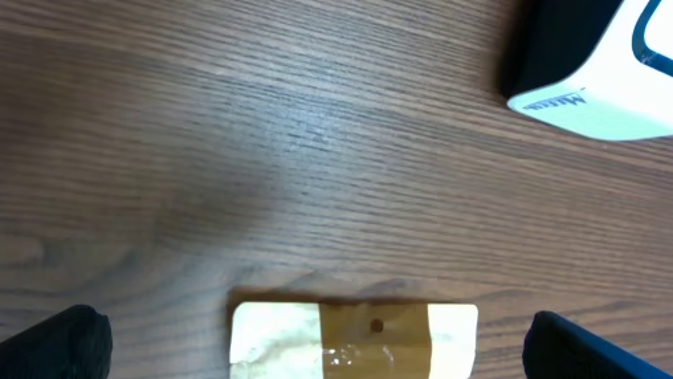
1. The distance from the gripper fingertips to the upper-centre white scanner @ (x=628, y=48) is what? Reply in plain English.
The upper-centre white scanner @ (x=628, y=48) sits 183 mm from the gripper's fingertips.
